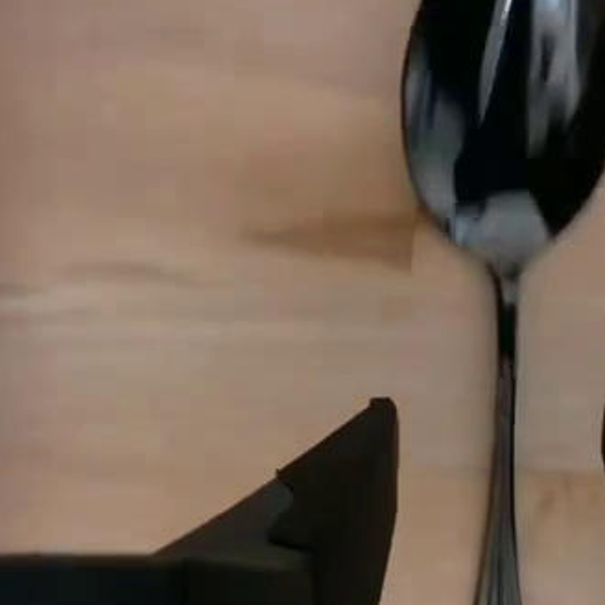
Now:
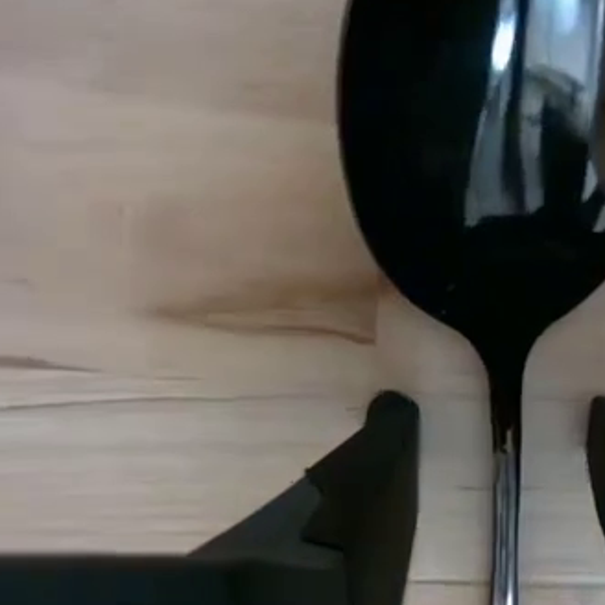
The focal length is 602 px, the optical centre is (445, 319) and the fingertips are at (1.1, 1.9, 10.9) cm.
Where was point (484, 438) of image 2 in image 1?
[489, 349]
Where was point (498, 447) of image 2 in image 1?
[500, 365]
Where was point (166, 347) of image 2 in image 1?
[253, 266]
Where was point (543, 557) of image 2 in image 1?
[532, 447]
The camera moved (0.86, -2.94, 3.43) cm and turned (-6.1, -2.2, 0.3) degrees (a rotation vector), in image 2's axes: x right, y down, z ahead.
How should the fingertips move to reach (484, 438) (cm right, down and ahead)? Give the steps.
In image 1: (489, 349)
Lens distortion: small
Without the rotation = (489, 349) rotated by (6.1, 2.2, -0.3) degrees = (512, 285)
Disparity in y = 285 - 438 = -153 px
Pixels from centre = 285 - 319 = -34 px
Depth = (focal length * move down - pixels from centre * move ahead) / disparity = (602 * (-2.94) - (-34) * 3.43) / (-153) = (-1769.88 - (-116.62)) / (-153) = -1653.26 / (-153) = 10.8 cm
Right of the camera = (x - centre x) * depth / focal length = (484 - 445) * 10.8 / 602 = 0.7 cm
Down from the camera = (y - centre y) * depth / focal length = (438 - 319) * 10.8 / 602 = 2.1 cm
From the fingertips = (right, down, depth) - fingertips = (0.7, 2.1, 10.8) - (1.1, 1.9, 10.9) = (-0.4, 0.2, -0.1) cm
Between the fingers? yes
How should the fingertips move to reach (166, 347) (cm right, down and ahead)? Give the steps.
In image 1: (253, 266)
Lens distortion: small
Without the rotation = (253, 266) rotated by (6.1, 2.2, -0.3) degrees = (275, 202)
Disparity in y = 202 - 347 = -145 px
Pixels from centre = 202 - 319 = -117 px
Depth = (focal length * move down - pixels from centre * move ahead) / disparity = (602 * (-2.94) - (-117) * 3.43) / (-145) = (-1769.88 - (-401.31)) / (-145) = -1368.57 / (-145) = 9.4 cm
Right of the camera = (x - centre x) * depth / focal length = (166 - 445) * 9.4 / 602 = -4.4 cm
Down from the camera = (y - centre y) * depth / focal length = (347 - 319) * 9.4 / 602 = 0.4 cm
From the fingertips = (right, down, depth) - fingertips = (-4.4, 0.4, 9.4) - (1.1, 1.9, 10.9) = (-5.5, -1.5, -1.5) cm
Between the fingers? no
